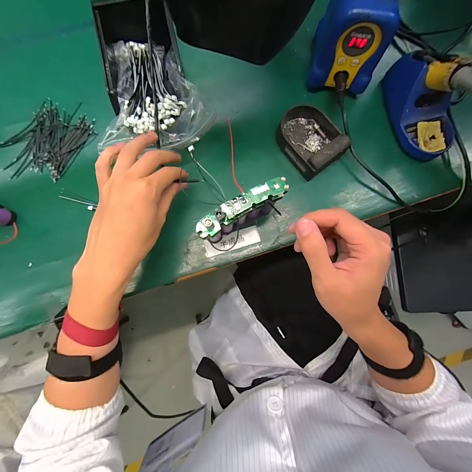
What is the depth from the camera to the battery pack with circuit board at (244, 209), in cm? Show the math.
Opposite edges: (197, 234), (286, 181)
Real size across the line of sight ≈ 13.5 cm
Apparent size = sqrt((286 - 197)^2 + (234 - 181)^2) = 104 px
Focal length ≈ 240 px
Distance = focal length * real size / apparent size = 240 * 13.5 / 104 = 31.2 cm
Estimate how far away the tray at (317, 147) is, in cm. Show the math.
Opposite edges: (287, 111), (331, 163)
Real size across the line of sight ≈ 10.4 cm
Apparent size = sqrt((331 - 287)^2 + (163 - 111)^2) = 68 px
Distance = focal length * real size / apparent size = 240 * 10.4 / 68 = 36.7 cm
